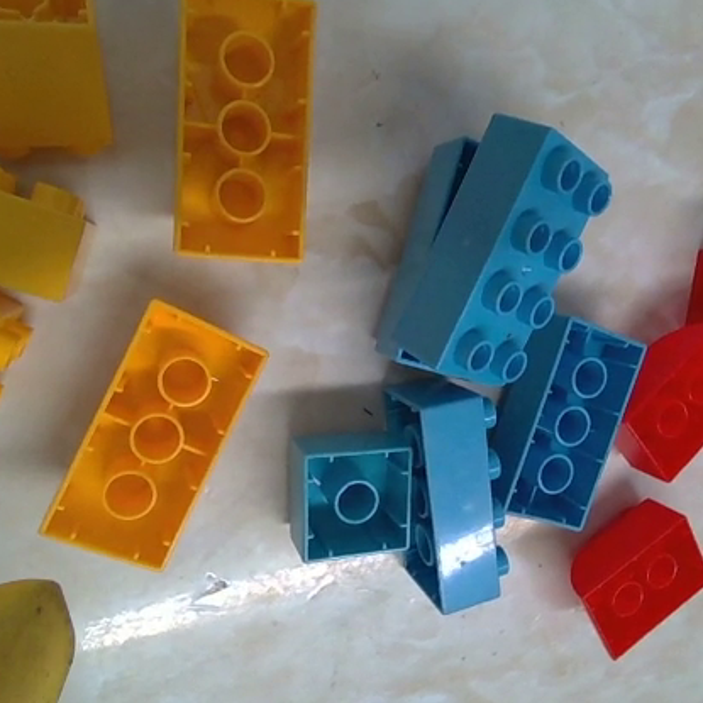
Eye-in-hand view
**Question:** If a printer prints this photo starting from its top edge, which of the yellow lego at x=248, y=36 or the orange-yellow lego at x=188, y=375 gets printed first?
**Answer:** The yellow lego

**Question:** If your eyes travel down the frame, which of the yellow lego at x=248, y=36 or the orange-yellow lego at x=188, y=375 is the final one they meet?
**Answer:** The orange-yellow lego

